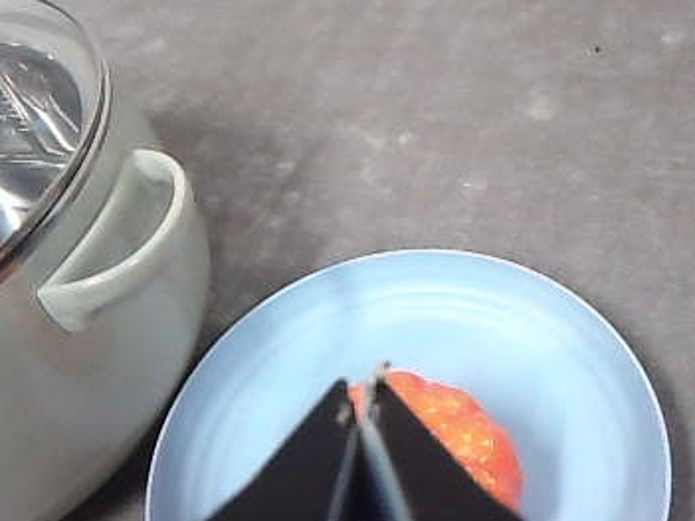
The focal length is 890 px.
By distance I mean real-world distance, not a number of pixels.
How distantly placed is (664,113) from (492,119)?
0.291 feet

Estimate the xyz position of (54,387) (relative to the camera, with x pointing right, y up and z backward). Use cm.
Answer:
(-10.5, -4.5, -32.4)

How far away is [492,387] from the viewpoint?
0.377 metres

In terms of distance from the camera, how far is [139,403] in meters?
0.360

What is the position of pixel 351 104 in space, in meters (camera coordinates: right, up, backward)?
(0.002, 0.092, -0.519)

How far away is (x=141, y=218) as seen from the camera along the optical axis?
1.121 ft

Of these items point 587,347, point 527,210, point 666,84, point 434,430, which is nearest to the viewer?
point 434,430

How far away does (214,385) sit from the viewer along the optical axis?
390 millimetres

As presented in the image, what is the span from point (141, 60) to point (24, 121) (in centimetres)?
16.8

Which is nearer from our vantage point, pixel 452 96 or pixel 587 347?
pixel 587 347

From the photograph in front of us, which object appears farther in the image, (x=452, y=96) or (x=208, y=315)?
(x=452, y=96)

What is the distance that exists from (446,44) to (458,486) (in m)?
0.466

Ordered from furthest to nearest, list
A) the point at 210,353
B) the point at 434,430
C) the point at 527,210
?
the point at 527,210 > the point at 210,353 > the point at 434,430

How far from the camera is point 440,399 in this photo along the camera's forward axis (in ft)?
1.036

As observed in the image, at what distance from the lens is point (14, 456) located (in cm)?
32.5

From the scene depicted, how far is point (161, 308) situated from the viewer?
1.168 ft

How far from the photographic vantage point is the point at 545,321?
37.8 cm

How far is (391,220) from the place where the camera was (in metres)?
0.453

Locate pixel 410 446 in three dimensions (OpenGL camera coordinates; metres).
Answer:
(0.008, -0.022, -0.107)

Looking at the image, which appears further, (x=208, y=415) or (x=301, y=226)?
(x=301, y=226)

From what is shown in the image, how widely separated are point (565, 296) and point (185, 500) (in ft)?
0.577

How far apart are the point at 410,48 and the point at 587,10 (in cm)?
10.6

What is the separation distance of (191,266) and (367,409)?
273mm
